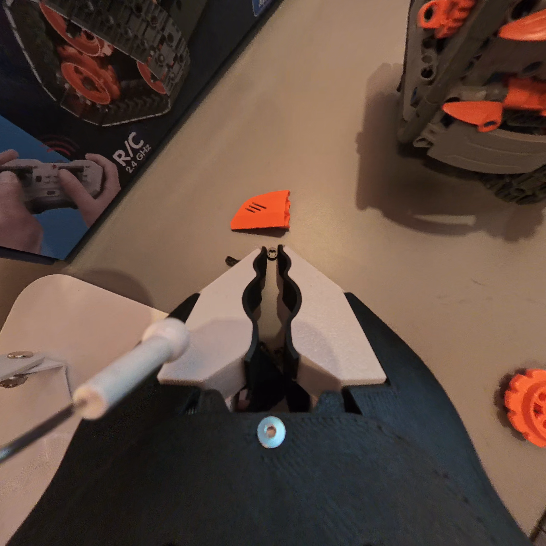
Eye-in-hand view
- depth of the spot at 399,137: 126 millimeters
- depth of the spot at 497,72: 94 millimeters
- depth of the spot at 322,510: 39 millimeters
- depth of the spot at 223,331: 78 millimeters
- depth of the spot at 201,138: 167 millimeters
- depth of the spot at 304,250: 152 millimeters
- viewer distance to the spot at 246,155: 163 millimeters
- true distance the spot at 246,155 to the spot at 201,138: 36 millimeters
